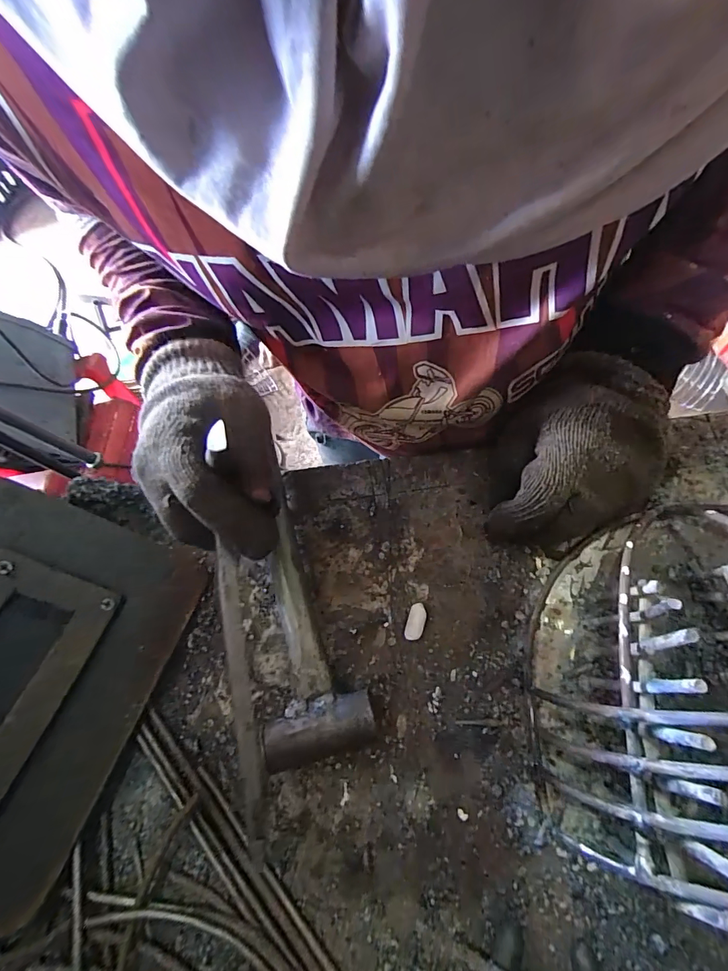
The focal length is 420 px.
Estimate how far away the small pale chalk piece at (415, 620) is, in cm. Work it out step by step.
Endpoints: (421, 602), (411, 642)
True span ≈ 2.8 cm
Span in pixels = √((421 - 411)² + (642 - 602)²) = 41 px
Depth = focal length · true span / span in pixels = 420 · 2.8 / 41 = 28.7 cm
